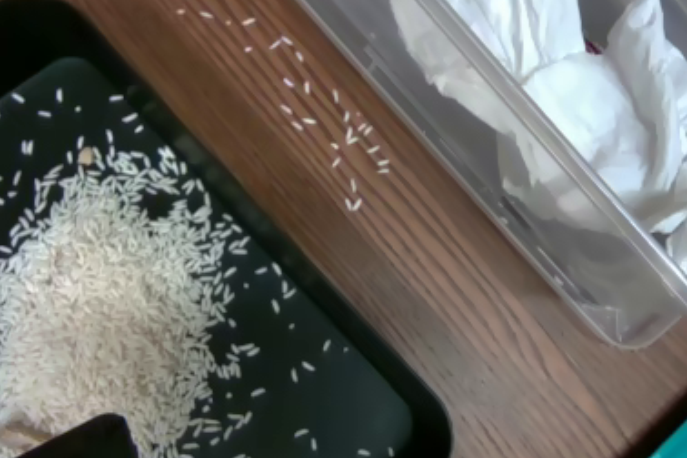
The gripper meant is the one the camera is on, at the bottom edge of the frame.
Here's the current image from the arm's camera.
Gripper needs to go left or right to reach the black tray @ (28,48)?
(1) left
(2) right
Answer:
1
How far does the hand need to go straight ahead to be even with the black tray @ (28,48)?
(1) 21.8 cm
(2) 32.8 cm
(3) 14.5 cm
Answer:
1
